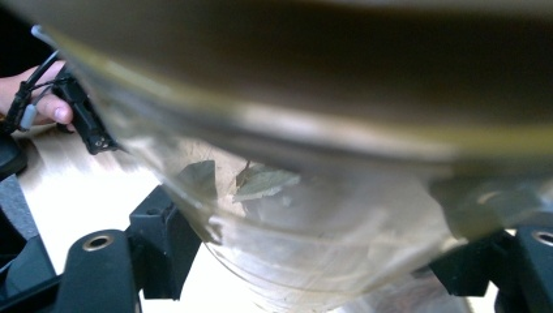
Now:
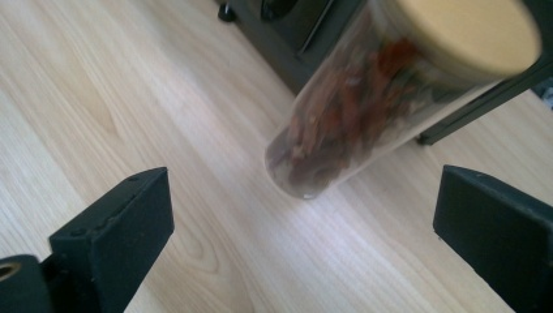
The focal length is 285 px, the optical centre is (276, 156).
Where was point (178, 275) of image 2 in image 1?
out of view
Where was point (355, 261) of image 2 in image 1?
out of view
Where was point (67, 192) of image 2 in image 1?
out of view
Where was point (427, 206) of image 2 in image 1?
out of view
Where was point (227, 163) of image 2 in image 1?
out of view
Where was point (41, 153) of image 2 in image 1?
out of view
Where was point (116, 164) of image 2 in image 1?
out of view
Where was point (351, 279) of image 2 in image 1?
out of view
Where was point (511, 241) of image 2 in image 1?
on the gripper
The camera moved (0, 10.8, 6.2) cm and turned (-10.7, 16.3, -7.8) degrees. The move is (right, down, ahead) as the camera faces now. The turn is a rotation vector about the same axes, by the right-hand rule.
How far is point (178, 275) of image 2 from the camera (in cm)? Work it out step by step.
In image 1: out of view, so can't triangulate
Depth ≈ 17.5 cm
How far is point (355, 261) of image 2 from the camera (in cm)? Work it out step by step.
In image 1: out of view, so can't triangulate
Depth ≈ 21.6 cm
